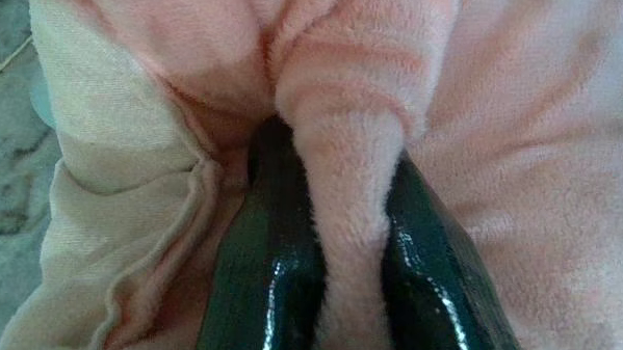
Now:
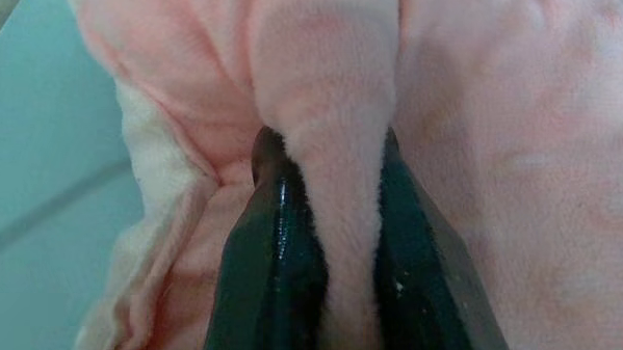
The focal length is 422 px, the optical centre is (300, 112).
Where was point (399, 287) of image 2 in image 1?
on the gripper
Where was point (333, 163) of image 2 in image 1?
moved
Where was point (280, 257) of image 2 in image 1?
on the gripper
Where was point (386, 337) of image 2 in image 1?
on the gripper
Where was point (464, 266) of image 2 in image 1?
on the gripper
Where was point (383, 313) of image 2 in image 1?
on the gripper
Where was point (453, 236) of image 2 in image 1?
on the gripper
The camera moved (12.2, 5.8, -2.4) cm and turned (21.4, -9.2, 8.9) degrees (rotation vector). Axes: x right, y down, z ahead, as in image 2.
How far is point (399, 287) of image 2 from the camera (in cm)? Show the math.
In image 1: it moves with the camera, so can't triangulate
Depth by eye ≈ 5.5 cm
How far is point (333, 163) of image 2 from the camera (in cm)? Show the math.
In image 1: it moved, so can't triangulate
Depth by eye ≈ 6.1 cm
